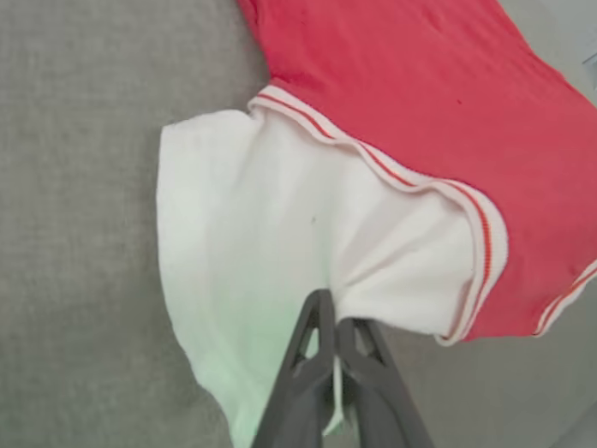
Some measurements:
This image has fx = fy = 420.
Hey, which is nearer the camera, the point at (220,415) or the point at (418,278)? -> The point at (418,278) sits closer.
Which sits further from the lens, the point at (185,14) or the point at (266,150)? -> The farther one is the point at (185,14).
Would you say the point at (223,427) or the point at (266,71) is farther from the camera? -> That's the point at (266,71).
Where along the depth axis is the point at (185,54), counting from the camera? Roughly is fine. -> It's roughly 20 cm from the lens.
